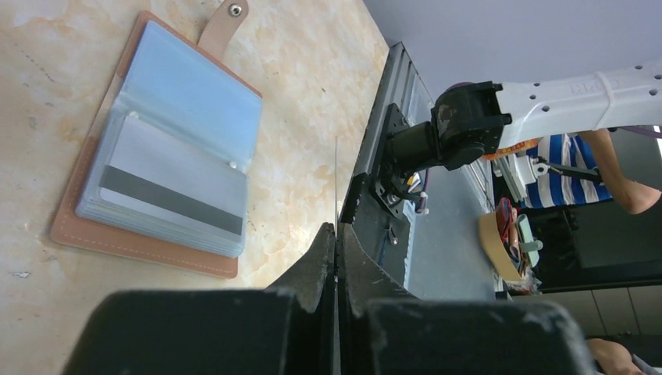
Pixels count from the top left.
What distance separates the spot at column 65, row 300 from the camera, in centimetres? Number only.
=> 15.4
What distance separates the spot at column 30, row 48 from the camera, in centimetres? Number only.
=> 16.8
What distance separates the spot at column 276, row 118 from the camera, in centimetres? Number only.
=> 31.0
